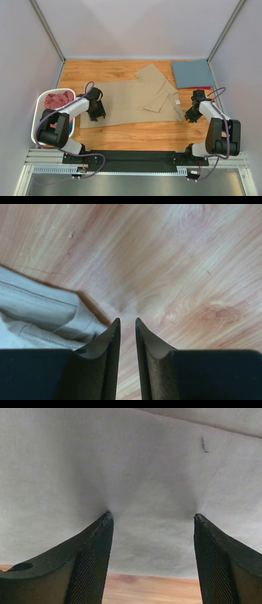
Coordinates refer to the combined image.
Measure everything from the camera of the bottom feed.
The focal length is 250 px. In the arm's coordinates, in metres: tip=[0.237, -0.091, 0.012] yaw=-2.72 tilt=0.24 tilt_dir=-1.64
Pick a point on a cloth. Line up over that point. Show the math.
Cloth: pixel (150, 426)
Going straight down, the gripper lands at: (151, 514)
Gap right in the picture ≈ -0.001 m
Gap up in the picture ≈ 0.057 m
Picture right, in the arm's axes = (cos(yaw), sin(yaw)) = (cos(-2.72), sin(-2.72)) = (-0.912, -0.409)
Picture up, in the arm's axes = (-sin(yaw), cos(yaw)) = (0.409, -0.912)
Move = gap right × picture right + gap up × picture up = -0.001 × (-0.912, -0.409) + 0.057 × (0.409, -0.912) = (0.024, -0.052) m
Target = tip + move = (0.237, -0.091) + (0.024, -0.052) = (0.261, -0.143) m
Distance to move = √(0.024² + (-0.052)²) = 0.057 m
Lined up before the move (within 0.02 m)? 0.057 ≥ 0.02, so no
